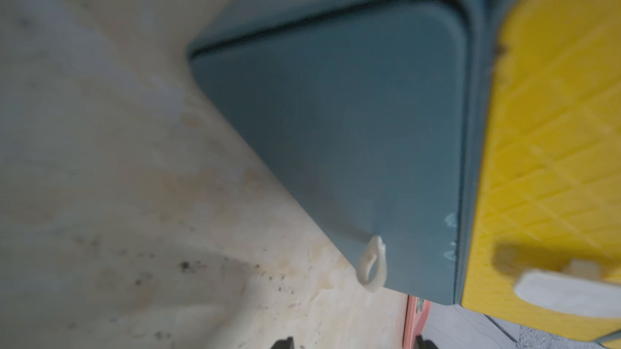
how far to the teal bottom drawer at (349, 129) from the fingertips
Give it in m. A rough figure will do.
around 0.08 m

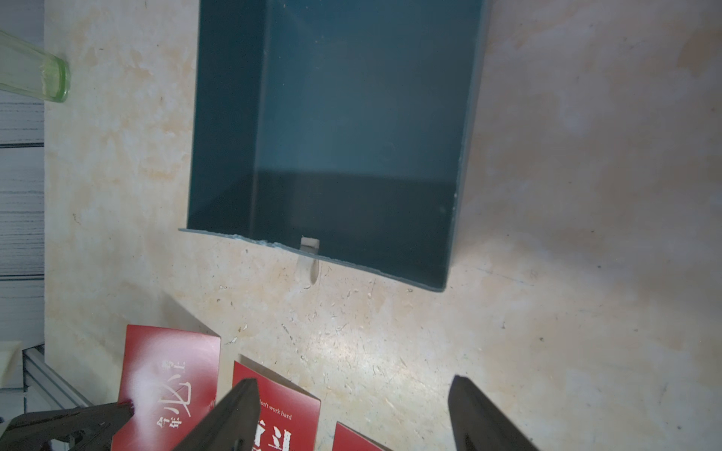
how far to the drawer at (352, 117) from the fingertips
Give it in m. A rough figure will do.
around 0.16 m

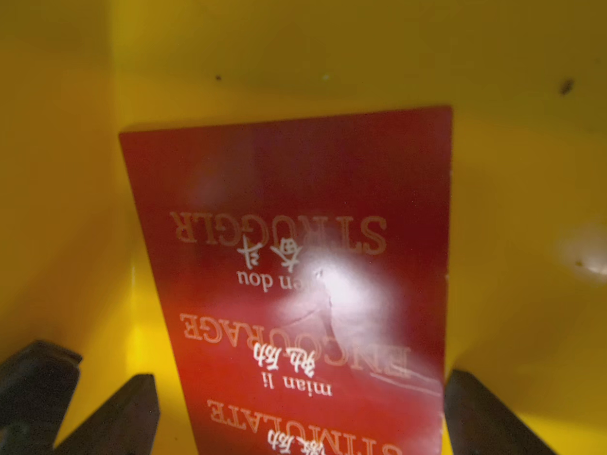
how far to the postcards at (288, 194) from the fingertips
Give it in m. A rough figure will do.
around 0.05 m

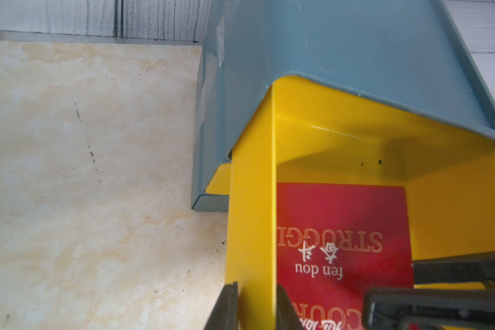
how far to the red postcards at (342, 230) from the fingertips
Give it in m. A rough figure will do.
around 0.07 m

